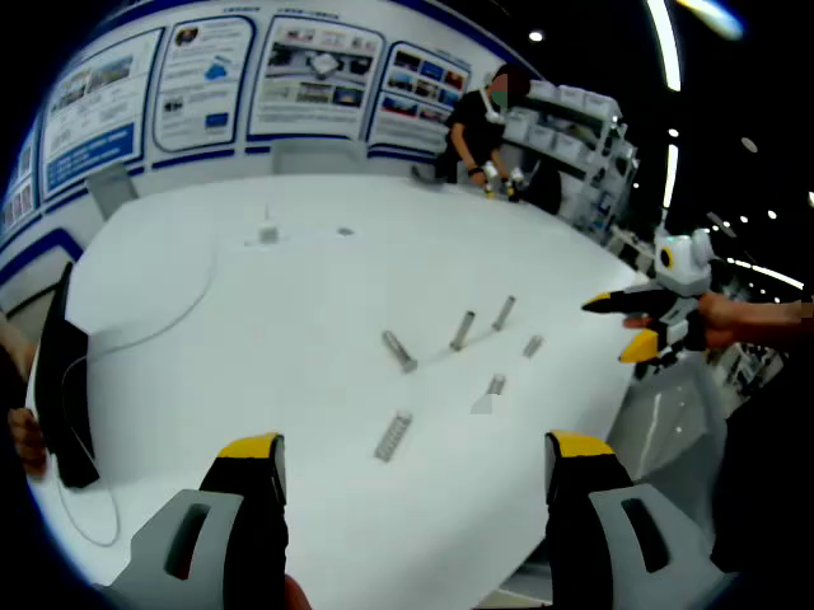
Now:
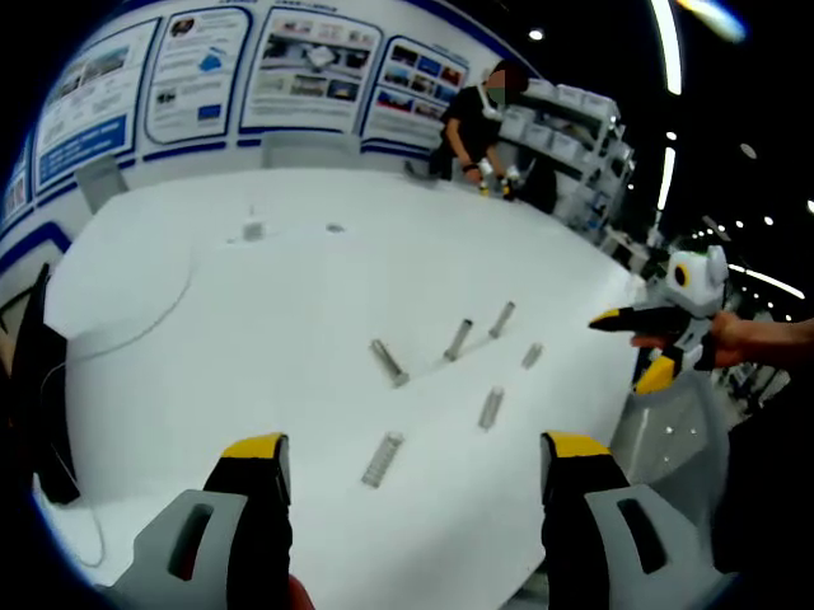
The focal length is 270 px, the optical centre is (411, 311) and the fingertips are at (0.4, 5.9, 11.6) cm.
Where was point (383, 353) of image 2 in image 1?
[393, 342]
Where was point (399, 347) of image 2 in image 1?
[407, 337]
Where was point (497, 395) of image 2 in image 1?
[499, 382]
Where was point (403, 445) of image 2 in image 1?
[412, 424]
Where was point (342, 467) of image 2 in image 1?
[356, 444]
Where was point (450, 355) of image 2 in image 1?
[455, 345]
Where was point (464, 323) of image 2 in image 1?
[468, 315]
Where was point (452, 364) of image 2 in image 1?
[457, 353]
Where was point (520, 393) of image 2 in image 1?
[521, 381]
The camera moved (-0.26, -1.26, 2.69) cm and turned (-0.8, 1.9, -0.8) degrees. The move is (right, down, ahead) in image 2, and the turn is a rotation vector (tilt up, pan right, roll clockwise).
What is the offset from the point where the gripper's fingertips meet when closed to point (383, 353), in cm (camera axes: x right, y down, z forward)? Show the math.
In image 1: (393, 342)
Lens distortion: too large to triangulate
Depth ≈ 29.0 cm
Right of the camera = (x - centre x) * depth / focal length = (383 - 411) * 29.0 / 270 = -3.0 cm
Down from the camera = (y - centre y) * depth / focal length = (353 - 311) * 29.0 / 270 = 4.5 cm
From the fingertips = (right, down, depth) - fingertips = (-3.0, 4.5, 29.0) - (0.4, 5.9, 11.6) = (-3.4, -1.4, 17.4) cm
Between the fingers? no
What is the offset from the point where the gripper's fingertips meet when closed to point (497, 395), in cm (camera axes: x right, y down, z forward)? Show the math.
In image 1: (499, 382)
Lens distortion: too large to triangulate
Depth ≈ 28.2 cm
Right of the camera ≈ 9.7 cm
Down from the camera ≈ 9.5 cm
From the fingertips = (right, down, depth) - fingertips = (9.7, 9.5, 28.2) - (0.4, 5.9, 11.6) = (9.3, 3.6, 16.6) cm
Between the fingers? no
